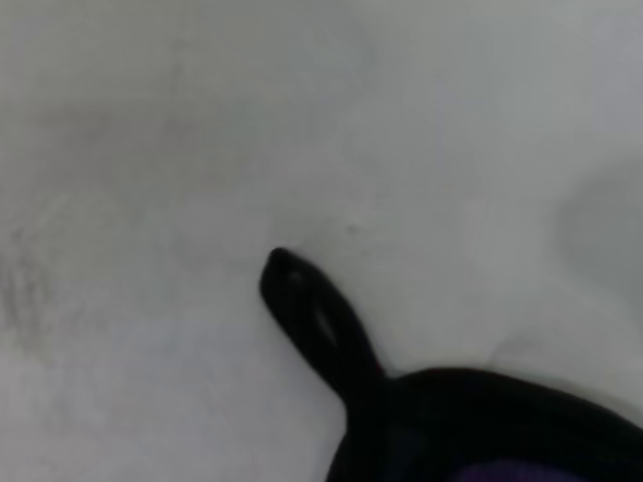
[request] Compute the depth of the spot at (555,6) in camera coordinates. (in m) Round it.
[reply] 0.24
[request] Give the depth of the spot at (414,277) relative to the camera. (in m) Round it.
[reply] 0.22
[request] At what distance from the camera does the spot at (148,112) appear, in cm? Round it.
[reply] 24
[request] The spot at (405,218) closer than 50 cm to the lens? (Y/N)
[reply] Y.
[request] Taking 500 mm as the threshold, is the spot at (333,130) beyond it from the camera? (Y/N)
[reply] N.
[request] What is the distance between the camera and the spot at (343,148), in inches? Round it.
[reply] 9
